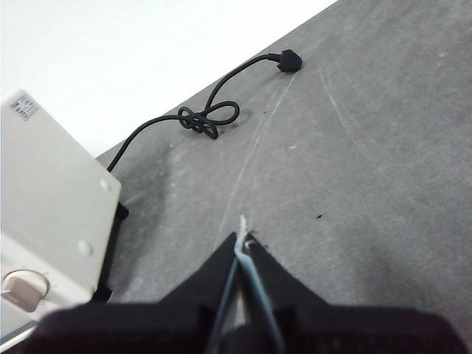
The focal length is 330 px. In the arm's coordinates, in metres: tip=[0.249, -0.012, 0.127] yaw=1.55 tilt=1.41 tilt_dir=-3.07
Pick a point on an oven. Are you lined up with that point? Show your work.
Oven: at (45, 214)
Going straight down, the gripper lands: below the picture
Gap right in the picture ≈ -0.214 m
Gap up in the picture ≈ 0.152 m
Picture right, in the arm's axes = (cos(yaw), sin(yaw)) = (cos(1.55), sin(1.55)) = (0.021, 1.000)
Picture up, in the arm's axes = (-sin(yaw), cos(yaw)) = (-1.000, 0.021)
Move = gap right · picture right + gap up · picture up = -0.214 · (0.021, 1.000) + 0.152 · (-1.000, 0.021) = (-0.156, -0.211) m
Goal = tip + move = (0.249, -0.012) + (-0.156, -0.211) = (0.093, -0.223) m
Length of the move = √((-0.156)² + (-0.211)²) = 0.262 m
Lined up (within 0.02 m)? 0.262 ≥ 0.02, so no
